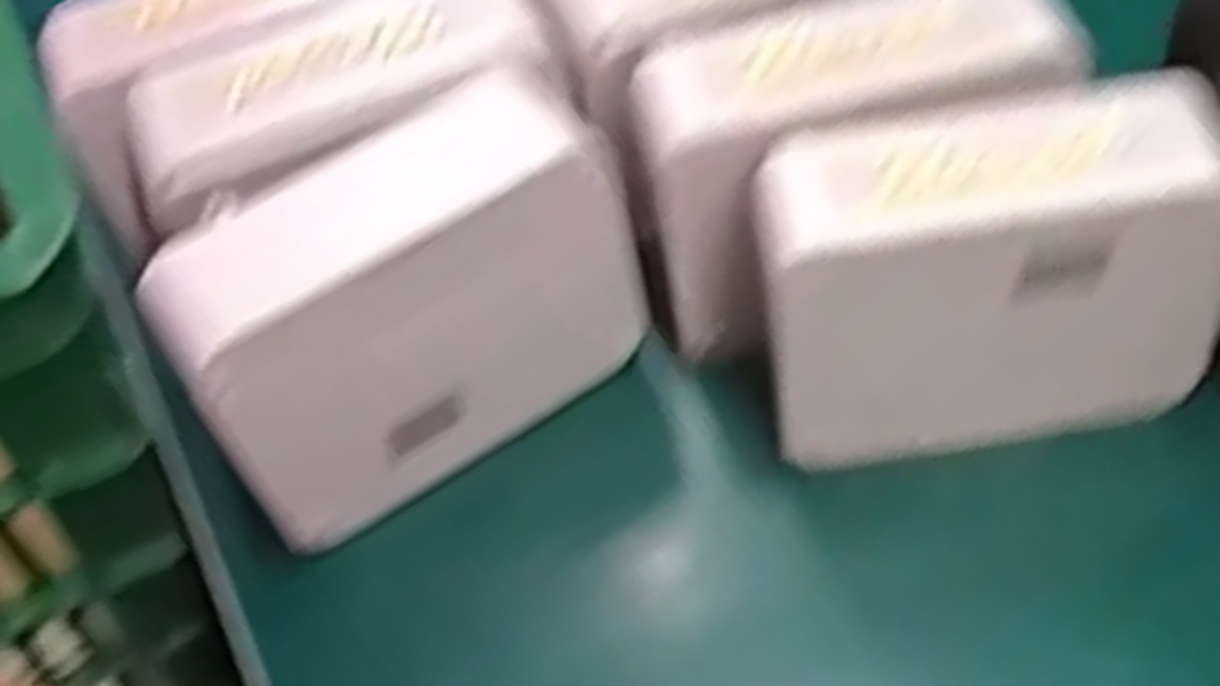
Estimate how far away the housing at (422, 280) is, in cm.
41.5
